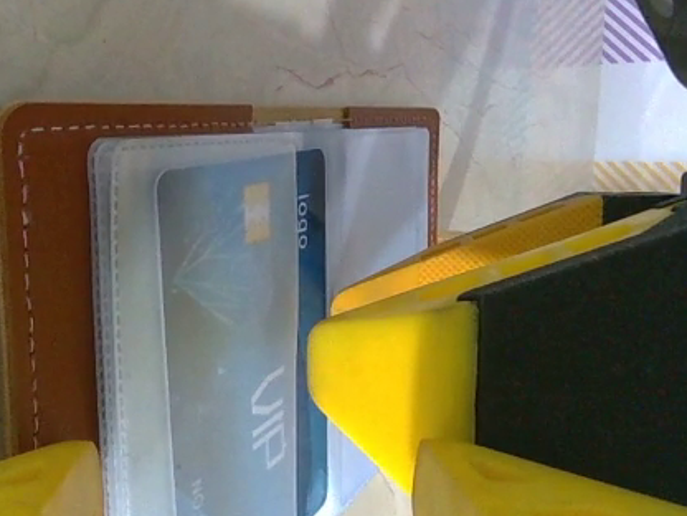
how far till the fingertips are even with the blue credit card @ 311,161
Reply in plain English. The blue credit card @ 311,161: 0.066 meters.
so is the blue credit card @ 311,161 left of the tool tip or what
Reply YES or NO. NO
